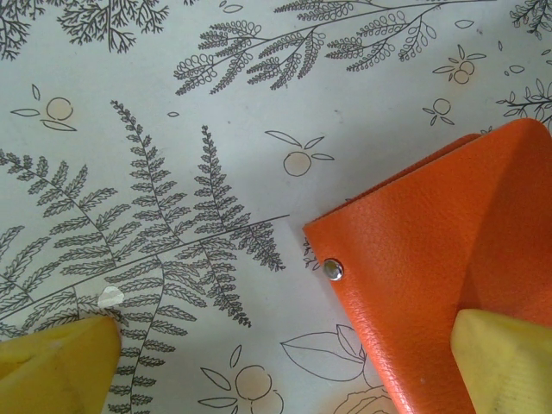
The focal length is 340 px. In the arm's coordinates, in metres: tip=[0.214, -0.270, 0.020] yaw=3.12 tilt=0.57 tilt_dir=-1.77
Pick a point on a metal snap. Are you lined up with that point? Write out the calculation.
Metal snap: at (332, 267)
Going straight down, the gripper lands at: (282, 324)
Offset right in the image ≈ 0.014 m
Offset up in the image ≈ 0.017 m
Image right, in the arm's axes = (cos(yaw), sin(yaw)) = (cos(3.12), sin(3.12)) = (-1.000, 0.022)
Image up, in the arm's axes = (-sin(yaw), cos(yaw)) = (-0.022, -1.000)
Move = offset right × image right + offset up × image up = 0.014 × (-1.000, 0.022) + 0.017 × (-0.022, -1.000) = (-0.014, -0.017) m
Target = tip + move = (0.214, -0.270) + (-0.014, -0.017) = (0.200, -0.287) m
Distance to move = √((-0.014)² + (-0.017)²) = 0.022 m
Lined up (within 0.02 m)? 0.022 ≥ 0.02, so no
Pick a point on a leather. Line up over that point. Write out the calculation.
Leather: at (451, 236)
Going straight down, the gripper lands at: (282, 324)
Offset right in the image ≈ 0.046 m
Offset up in the image ≈ 0.025 m
Image right, in the arm's axes = (cos(yaw), sin(yaw)) = (cos(3.12), sin(3.12)) = (-1.000, 0.022)
Image up, in the arm's axes = (-sin(yaw), cos(yaw)) = (-0.022, -1.000)
Move = offset right × image right + offset up × image up = 0.046 × (-1.000, 0.022) + 0.025 × (-0.022, -1.000) = (-0.047, -0.024) m
Target = tip + move = (0.214, -0.270) + (-0.047, -0.024) = (0.167, -0.294) m
Distance to move = √((-0.047)² + (-0.024)²) = 0.053 m
Already lined up (within 0.02 m)? 0.053 ≥ 0.02, so no
